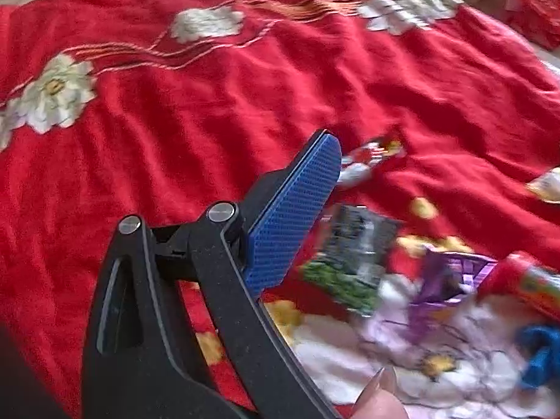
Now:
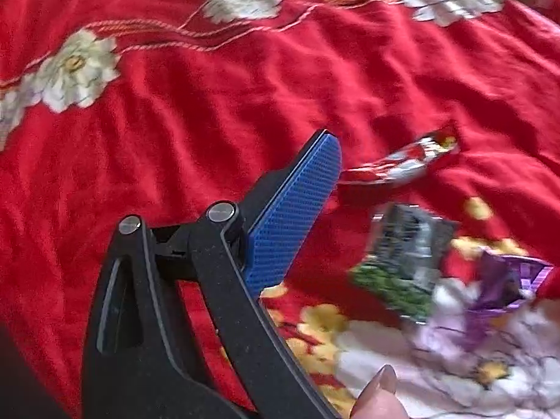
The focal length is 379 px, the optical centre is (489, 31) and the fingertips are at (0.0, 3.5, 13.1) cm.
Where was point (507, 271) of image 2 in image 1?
[445, 267]
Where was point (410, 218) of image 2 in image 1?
[356, 217]
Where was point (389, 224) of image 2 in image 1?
[337, 224]
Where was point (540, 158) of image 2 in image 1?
[488, 158]
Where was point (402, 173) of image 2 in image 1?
[349, 176]
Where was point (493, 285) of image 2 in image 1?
[433, 281]
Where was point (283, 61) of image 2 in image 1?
[243, 76]
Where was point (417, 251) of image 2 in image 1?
[361, 248]
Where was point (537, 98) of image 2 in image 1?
[485, 100]
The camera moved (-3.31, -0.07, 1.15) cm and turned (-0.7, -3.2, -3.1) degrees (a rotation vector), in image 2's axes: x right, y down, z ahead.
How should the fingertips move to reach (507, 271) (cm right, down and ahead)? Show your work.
In image 1: (445, 267)
Lens distortion: too large to triangulate
Estimated depth: about 18.0 cm
Right of the camera: about 1.0 cm
Down from the camera: about 13.4 cm
Offset = (right, down, depth) - fingertips = (1.0, 13.4, 18.0) - (0.0, 3.5, 13.1) = (1.0, 9.9, 4.9) cm
Between the fingers? no
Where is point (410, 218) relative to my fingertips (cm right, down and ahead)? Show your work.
In image 1: (356, 217)
Lens distortion: too large to triangulate
Estimated depth: about 21.3 cm
Right of the camera: about -5.0 cm
Down from the camera: about 11.7 cm
Offset = (right, down, depth) - fingertips = (-5.0, 11.7, 21.3) - (0.0, 3.5, 13.1) = (-5.0, 8.2, 8.2) cm
Between the fingers? no
